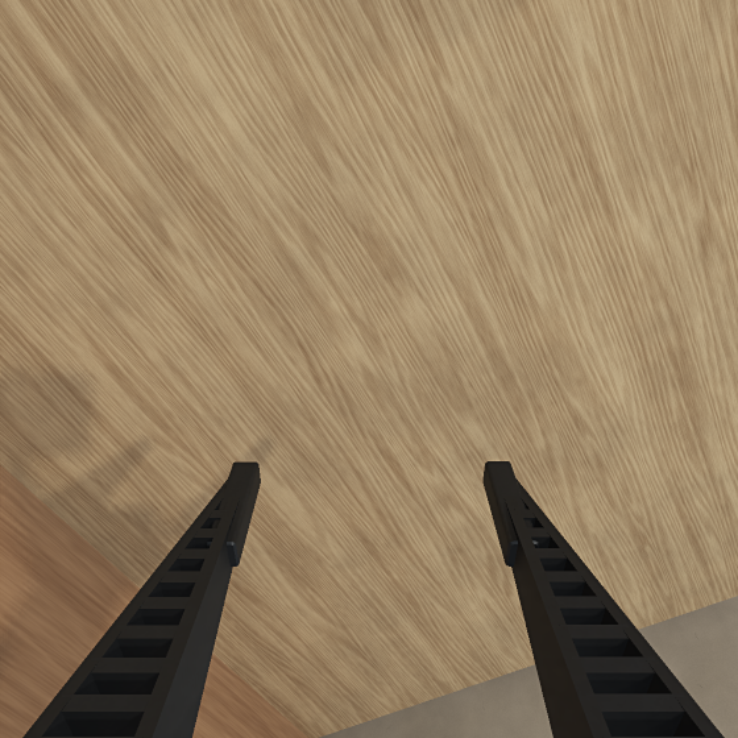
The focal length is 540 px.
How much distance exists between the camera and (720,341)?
32.0cm

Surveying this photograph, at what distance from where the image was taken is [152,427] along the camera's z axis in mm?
342

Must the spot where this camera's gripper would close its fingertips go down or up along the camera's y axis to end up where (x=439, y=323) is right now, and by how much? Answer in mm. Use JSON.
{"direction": "up", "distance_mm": 55}

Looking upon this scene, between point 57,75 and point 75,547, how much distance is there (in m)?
0.293

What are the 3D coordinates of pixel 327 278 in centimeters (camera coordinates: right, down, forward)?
(-2.3, -4.9, 29.7)

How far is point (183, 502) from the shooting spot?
1.218ft

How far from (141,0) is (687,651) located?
536mm

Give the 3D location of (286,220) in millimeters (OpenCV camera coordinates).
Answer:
(-43, -77, 282)

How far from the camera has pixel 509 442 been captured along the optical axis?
1.153ft

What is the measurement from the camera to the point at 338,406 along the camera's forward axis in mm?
336

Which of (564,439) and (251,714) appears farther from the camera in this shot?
(251,714)

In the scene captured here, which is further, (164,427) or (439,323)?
(164,427)

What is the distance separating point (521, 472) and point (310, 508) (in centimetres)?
14.5

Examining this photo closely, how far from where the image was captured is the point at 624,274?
0.981ft

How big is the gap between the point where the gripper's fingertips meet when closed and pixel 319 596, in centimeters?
30.6

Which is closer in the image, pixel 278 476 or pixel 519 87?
pixel 519 87

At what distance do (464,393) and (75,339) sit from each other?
0.754 ft

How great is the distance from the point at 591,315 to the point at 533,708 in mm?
328

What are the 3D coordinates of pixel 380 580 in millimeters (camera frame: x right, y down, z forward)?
(8, 160, 411)

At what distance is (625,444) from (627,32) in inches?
9.21

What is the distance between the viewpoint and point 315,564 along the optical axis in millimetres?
402

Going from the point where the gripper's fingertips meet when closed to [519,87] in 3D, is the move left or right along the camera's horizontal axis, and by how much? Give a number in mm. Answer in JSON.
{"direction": "right", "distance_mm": 70}

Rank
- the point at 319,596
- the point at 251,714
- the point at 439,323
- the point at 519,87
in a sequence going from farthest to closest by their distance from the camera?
the point at 251,714, the point at 319,596, the point at 439,323, the point at 519,87

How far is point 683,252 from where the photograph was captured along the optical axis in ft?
0.963

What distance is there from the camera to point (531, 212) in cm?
28.2

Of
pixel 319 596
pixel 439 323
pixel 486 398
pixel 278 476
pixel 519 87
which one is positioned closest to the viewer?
pixel 519 87

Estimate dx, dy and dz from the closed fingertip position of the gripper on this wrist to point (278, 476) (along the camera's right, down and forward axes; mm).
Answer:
(-61, 43, 210)
